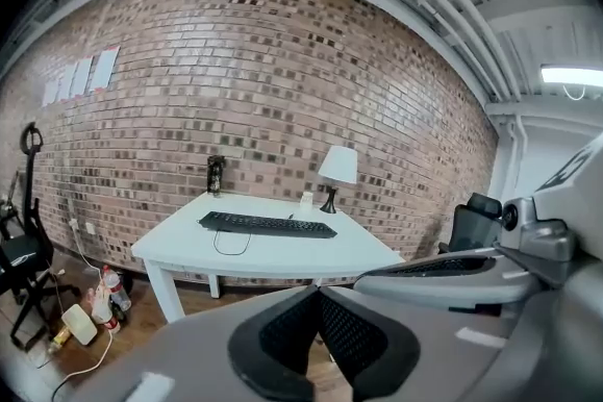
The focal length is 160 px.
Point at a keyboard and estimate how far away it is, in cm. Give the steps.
Location: (267, 225)
Endpoints: (200, 219), (335, 232)
Apparent size = sqrt((335 - 200)^2 + (232 - 219)^2) = 136 px
Real size ≈ 44.7 cm
Depth = focal length * real size / apparent size = 160 * 44.7 / 136 = 52.6 cm
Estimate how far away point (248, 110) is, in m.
0.710
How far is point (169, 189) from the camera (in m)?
0.699
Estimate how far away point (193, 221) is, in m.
0.434
